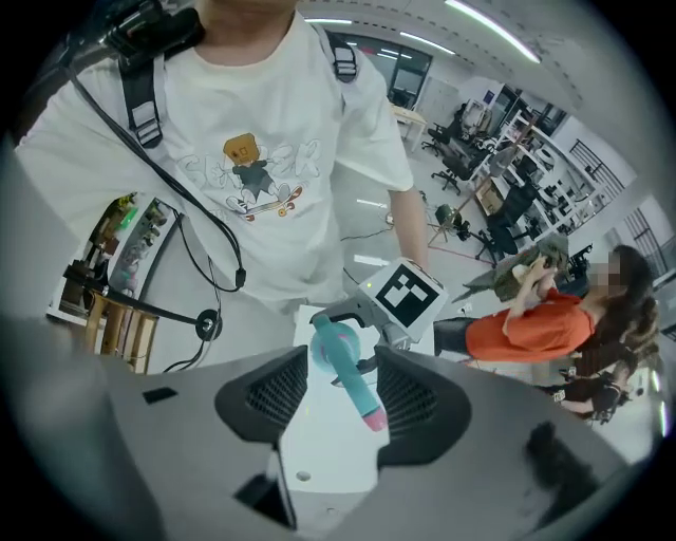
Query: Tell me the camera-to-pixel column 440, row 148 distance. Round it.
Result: Pixel column 440, row 148 sits about 10 ft away.
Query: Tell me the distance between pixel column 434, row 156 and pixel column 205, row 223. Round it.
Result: Close to 15 ft.
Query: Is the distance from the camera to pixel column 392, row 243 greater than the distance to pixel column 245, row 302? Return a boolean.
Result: true
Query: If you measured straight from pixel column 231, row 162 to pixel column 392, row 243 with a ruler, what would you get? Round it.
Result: Somewhere around 6 ft.
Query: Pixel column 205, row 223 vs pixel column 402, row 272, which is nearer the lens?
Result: Pixel column 402, row 272 is closer.
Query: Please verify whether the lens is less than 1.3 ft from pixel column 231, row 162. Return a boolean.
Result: true
